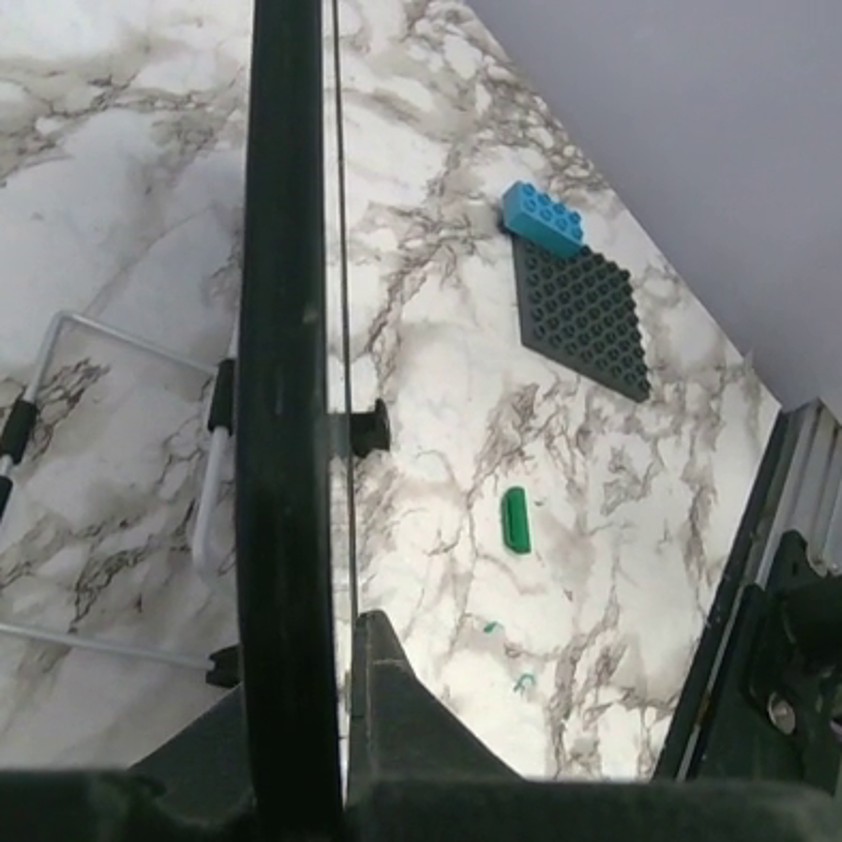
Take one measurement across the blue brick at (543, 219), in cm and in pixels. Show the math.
True size: about 6.8 cm
Edges: (504, 199), (582, 240)
Size in pixels = sqrt((582 - 504)^2 + (240 - 199)^2) = 88 px
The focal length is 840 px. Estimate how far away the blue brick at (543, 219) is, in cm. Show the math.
Distance = focal length * true size / size in pixels = 840 * 6.8 / 88 = 64.9 cm
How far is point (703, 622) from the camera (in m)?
0.60
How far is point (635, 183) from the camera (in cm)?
80.1
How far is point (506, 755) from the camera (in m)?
0.44
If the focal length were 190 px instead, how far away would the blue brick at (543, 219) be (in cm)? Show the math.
Distance = focal length * true size / size in pixels = 190 * 6.8 / 88 = 14.7 cm
